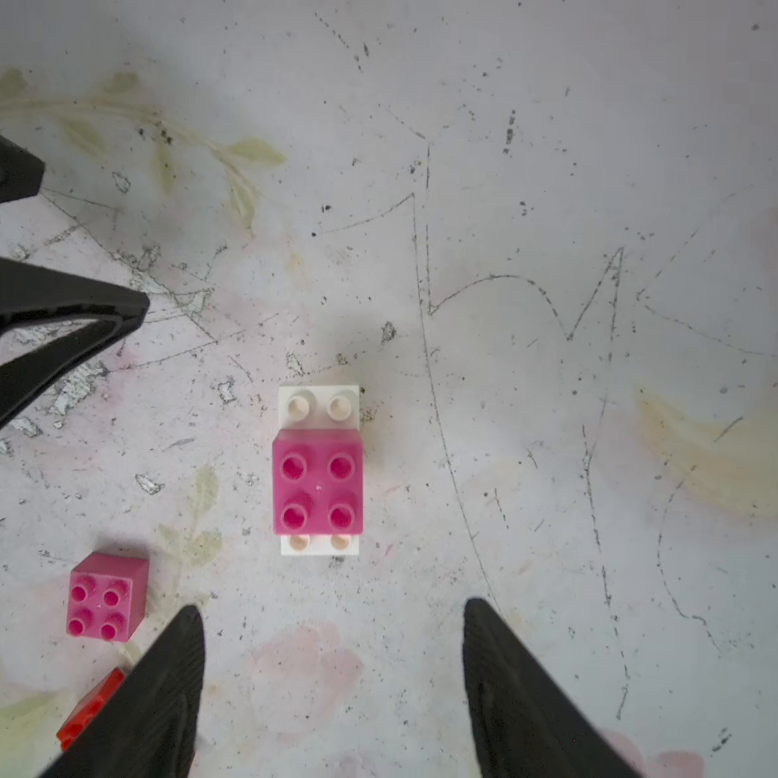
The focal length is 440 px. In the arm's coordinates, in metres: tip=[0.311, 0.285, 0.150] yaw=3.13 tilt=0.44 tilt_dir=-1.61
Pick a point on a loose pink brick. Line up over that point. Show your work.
Loose pink brick: pixel (106, 596)
Going straight down, the gripper lands at: (328, 537)
Offset right in the picture ≈ -0.108 m
Offset up in the picture ≈ -0.052 m
Picture right, in the arm's axes = (cos(yaw), sin(yaw)) = (cos(3.13), sin(3.13)) = (-1.000, 0.012)
Picture up, in the arm's axes = (-sin(yaw), cos(yaw)) = (-0.012, -1.000)
Move = offset right * picture right + offset up * picture up = -0.108 * (-1.000, 0.012) + (-0.052) * (-0.012, -1.000) = (0.109, 0.051) m
New position = tip + move = (0.311, 0.285) + (0.109, 0.051) = (0.420, 0.336) m
Length of the move = sqrt(0.109^2 + 0.051^2) = 0.120 m
Lined up already (within 0.02 m)? 0.120 >= 0.02, so no
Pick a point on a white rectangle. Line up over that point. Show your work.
White rectangle: pixel (319, 402)
Going straight down, the gripper lands at: (328, 537)
Offset right in the picture ≈ -0.003 m
Offset up in the picture ≈ 0.041 m
Picture right, in the arm's axes = (cos(yaw), sin(yaw)) = (cos(3.13), sin(3.13)) = (-1.000, 0.012)
Picture up, in the arm's axes = (-sin(yaw), cos(yaw)) = (-0.012, -1.000)
Move = offset right * picture right + offset up * picture up = -0.003 * (-1.000, 0.012) + 0.041 * (-0.012, -1.000) = (0.003, -0.041) m
New position = tip + move = (0.311, 0.285) + (0.003, -0.041) = (0.314, 0.244) m
Length of the move = sqrt(0.003^2 + (-0.041)^2) = 0.041 m
Lined up already (within 0.02 m)? 0.041 >= 0.02, so no
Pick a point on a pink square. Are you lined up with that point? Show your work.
Pink square: pixel (316, 483)
Going straight down, the gripper lands at: (328, 537)
Offset right in the picture ≈ -0.004 m
Offset up in the picture ≈ 0.017 m
Picture right, in the arm's axes = (cos(yaw), sin(yaw)) = (cos(3.13), sin(3.13)) = (-1.000, 0.012)
Picture up, in the arm's axes = (-sin(yaw), cos(yaw)) = (-0.012, -1.000)
Move = offset right * picture right + offset up * picture up = -0.004 * (-1.000, 0.012) + 0.017 * (-0.012, -1.000) = (0.004, -0.017) m
New position = tip + move = (0.311, 0.285) + (0.004, -0.017) = (0.315, 0.268) m
Length of the move = sqrt(0.004^2 + (-0.017)^2) = 0.017 m
Lined up (within 0.02 m)? 0.017 < 0.02, so yes
